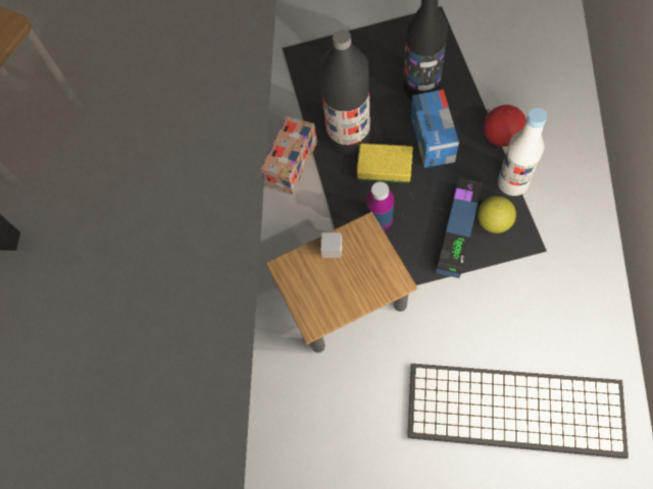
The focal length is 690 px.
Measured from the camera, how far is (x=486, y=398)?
1.201 m

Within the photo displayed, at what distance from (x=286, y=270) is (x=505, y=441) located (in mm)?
471

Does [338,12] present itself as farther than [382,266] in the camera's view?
Yes

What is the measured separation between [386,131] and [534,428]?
25.52 inches

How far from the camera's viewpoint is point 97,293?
7.464 feet

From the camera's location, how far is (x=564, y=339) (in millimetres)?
1251

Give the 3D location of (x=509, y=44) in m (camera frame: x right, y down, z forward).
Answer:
(0.397, -0.435, 1.518)

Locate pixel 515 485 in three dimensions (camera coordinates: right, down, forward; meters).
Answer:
(0.313, 0.399, 1.158)

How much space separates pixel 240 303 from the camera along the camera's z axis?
7.309 feet

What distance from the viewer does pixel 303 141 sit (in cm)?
136.9

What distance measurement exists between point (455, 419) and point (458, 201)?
407mm

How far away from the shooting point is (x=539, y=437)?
117.3cm

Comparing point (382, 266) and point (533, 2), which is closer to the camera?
point (382, 266)

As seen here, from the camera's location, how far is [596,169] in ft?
4.535

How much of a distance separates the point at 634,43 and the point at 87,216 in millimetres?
1770

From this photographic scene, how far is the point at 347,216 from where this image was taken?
4.512 ft

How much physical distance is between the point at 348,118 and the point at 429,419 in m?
0.567

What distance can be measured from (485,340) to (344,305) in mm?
273

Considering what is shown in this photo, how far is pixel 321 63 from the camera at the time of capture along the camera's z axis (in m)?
1.230

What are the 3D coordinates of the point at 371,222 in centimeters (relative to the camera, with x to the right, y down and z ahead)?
(8.2, -4.0, 124.9)
